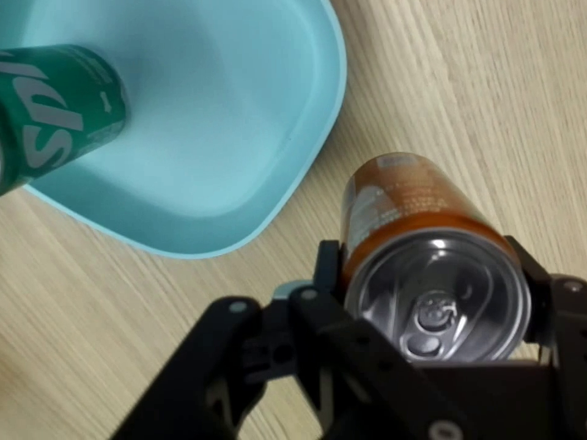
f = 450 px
Q: What depth would a depth sensor at the camera report for the spot at pixel (559, 120), in m? A rough figure will do. Tell me briefly.
A: Estimated at 0.26 metres.
Q: Could you tell me how far apart the spot at pixel (78, 406) and the spot at pixel (47, 335) really are, in m? A rough figure will do. Tell me briefly.
A: They're about 0.07 metres apart.
Q: Which sits in front relative to the camera, the spot at pixel (47, 335) or the spot at pixel (473, 186)? Tell me briefly.
A: I'd say the spot at pixel (473, 186).
Q: How far does the spot at pixel (142, 37) lie from the point of view of this shot, in m? A rough figure will do. Tell me briefly.
A: Somewhere near 0.26 metres.
Q: Estimate the distance between the camera and the spot at pixel (78, 406). Report lengths in m. A rough figure will do. Tell me briefly.
A: It's about 0.38 metres away.
Q: dist the spot at pixel (559, 120) to the spot at pixel (142, 37), in m? A rough figure will do. Tell me briefly.
A: Approximately 0.25 metres.
Q: How far away from the viewer does the spot at pixel (485, 332) sit, in m? A rough figure will do. Tell me briefly.
A: Depth: 0.14 metres.
